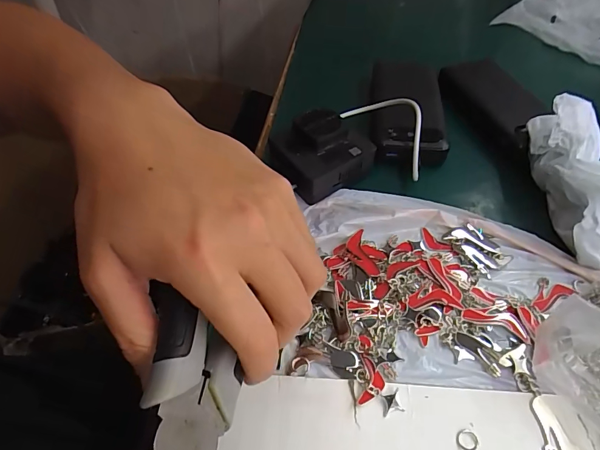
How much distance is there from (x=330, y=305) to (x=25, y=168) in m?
0.907

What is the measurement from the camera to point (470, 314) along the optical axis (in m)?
0.281

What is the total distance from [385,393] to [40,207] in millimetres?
974

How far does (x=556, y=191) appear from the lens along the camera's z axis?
345 millimetres

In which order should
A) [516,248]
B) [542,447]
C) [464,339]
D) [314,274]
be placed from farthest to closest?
[516,248], [464,339], [542,447], [314,274]

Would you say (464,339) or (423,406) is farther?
(464,339)

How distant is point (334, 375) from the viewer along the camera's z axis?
25.7 centimetres

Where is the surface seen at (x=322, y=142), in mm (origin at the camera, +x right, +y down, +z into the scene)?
(21, -73, 351)

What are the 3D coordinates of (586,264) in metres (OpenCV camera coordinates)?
(0.226, 0.031, 0.296)

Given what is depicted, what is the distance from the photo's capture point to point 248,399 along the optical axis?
0.246 m

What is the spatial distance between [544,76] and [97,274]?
2.138 ft

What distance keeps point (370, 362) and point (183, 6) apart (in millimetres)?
1060

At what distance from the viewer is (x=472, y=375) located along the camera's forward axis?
25.5cm

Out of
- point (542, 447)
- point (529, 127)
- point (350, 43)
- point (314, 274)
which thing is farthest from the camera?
point (350, 43)

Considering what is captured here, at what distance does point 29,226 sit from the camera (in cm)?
95.5

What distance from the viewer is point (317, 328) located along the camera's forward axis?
0.917 feet

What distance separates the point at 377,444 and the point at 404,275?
0.123 metres

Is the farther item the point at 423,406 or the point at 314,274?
the point at 423,406

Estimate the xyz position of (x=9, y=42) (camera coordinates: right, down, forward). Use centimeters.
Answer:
(-17.5, -11.0, 24.9)

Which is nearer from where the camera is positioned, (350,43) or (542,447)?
(542,447)

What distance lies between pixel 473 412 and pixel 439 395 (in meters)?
0.022

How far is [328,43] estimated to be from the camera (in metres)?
0.905

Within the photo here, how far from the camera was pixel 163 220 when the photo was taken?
14.9 cm
